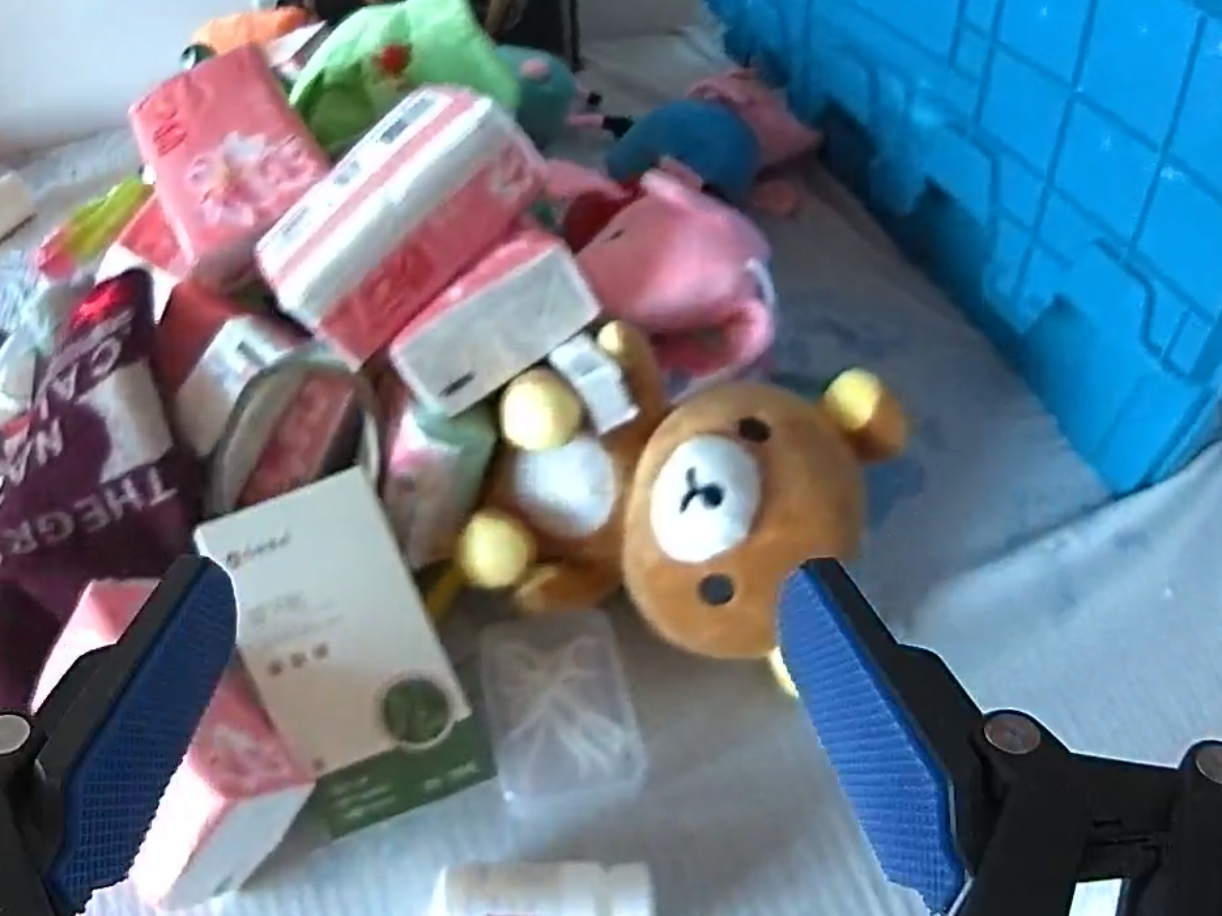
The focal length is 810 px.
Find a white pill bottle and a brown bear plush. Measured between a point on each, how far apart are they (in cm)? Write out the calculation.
White pill bottle: pixel (537, 915), depth ≈ 23.3 cm
Brown bear plush: pixel (719, 485), depth ≈ 29.6 cm
Difference in the image plane ≈ 16.4 cm
Depth difference = 29.6 - 23.3 = 6.3 cm
Distance = sqrt(difference in the image plane^2 + depth difference^2) = sqrt(16.4^2 + 6.3^2) = 17.6 cm
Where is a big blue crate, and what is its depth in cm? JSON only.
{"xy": [1088, 145], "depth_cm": 29.9}
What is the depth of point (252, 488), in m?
0.37
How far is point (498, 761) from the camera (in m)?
0.30
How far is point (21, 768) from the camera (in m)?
0.07
